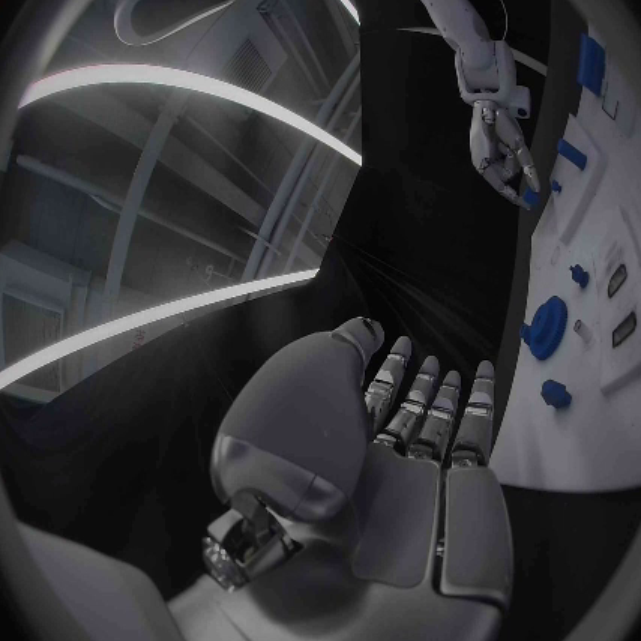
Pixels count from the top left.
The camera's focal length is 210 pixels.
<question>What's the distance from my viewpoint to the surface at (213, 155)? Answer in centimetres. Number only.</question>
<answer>176.4</answer>
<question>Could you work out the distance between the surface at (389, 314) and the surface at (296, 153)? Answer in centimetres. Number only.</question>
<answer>240.0</answer>
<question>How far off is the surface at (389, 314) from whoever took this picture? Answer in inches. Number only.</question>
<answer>43.5</answer>
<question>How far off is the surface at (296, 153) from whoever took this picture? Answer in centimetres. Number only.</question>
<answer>249.3</answer>
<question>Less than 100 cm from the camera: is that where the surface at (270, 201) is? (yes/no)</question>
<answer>No</answer>
